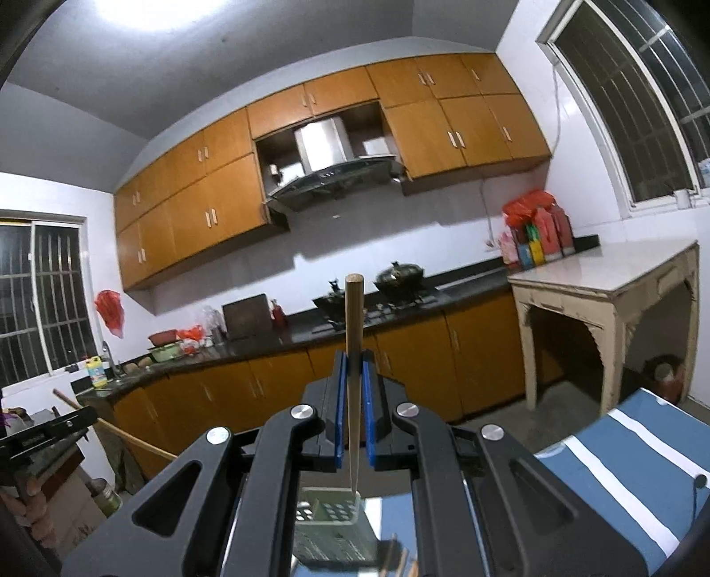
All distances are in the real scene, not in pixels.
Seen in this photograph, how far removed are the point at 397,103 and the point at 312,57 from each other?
0.847 meters

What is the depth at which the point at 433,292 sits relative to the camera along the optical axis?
5.734ft

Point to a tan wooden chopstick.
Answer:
(354, 355)

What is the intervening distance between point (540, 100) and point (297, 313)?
244.0cm

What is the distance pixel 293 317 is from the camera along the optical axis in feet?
6.685

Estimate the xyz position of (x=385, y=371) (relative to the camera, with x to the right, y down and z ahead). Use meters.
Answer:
(0.167, 0.451, 1.429)

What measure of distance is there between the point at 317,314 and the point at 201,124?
1.841m

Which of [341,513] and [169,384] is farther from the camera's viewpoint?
[169,384]

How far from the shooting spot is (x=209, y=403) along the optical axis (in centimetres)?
156.0

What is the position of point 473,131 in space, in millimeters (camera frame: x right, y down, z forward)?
(781, -1029, 1466)

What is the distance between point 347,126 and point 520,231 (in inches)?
58.89

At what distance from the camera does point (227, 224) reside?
1673 mm

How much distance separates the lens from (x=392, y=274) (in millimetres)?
1604

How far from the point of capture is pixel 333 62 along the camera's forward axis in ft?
5.060

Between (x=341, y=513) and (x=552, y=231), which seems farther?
(x=552, y=231)

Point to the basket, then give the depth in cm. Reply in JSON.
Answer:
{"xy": [331, 511], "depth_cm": 29.0}

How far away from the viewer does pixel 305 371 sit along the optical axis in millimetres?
1471

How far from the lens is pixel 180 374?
1.575 m

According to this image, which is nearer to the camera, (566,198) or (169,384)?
(566,198)
